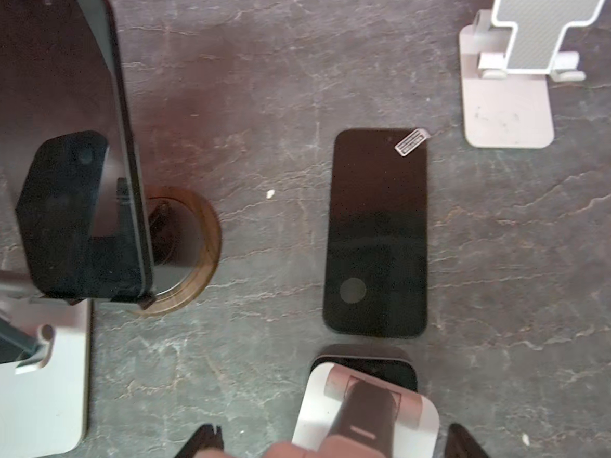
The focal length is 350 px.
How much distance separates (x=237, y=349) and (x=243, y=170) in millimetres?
131

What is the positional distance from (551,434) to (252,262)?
22.3cm

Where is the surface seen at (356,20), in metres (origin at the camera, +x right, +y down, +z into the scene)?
(0.048, -0.177, 0.326)

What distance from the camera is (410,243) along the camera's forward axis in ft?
0.81

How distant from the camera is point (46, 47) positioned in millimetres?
179

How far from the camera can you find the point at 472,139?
269 mm

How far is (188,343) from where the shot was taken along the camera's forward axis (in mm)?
248

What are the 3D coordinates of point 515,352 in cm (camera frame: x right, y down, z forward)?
(13.9, 7.7, 22.1)

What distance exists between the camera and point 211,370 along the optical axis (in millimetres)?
240

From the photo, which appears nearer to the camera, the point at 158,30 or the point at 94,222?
the point at 94,222

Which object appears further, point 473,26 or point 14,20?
point 473,26

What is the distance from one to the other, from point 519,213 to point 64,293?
0.30 metres

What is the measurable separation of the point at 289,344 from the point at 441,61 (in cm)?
25.4

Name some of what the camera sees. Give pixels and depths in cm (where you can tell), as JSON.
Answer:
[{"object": "white stand", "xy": [421, 428], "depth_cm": 15.2}, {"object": "phone", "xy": [365, 362]}]

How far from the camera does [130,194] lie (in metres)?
0.19

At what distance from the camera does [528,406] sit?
0.21m

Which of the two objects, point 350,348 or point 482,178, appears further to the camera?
point 482,178

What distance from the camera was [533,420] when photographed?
207 mm
